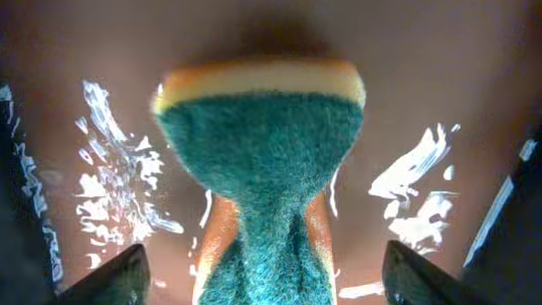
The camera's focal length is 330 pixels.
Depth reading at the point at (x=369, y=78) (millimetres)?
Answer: 100 millimetres.
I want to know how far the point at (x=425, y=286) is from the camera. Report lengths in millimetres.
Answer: 71 millimetres.
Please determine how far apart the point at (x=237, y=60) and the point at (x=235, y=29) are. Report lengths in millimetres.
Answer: 9 millimetres.
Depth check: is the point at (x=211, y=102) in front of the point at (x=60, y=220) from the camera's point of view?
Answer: Yes.
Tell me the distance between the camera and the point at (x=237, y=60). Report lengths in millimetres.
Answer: 98 millimetres.
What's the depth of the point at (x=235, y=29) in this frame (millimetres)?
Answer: 93 millimetres.
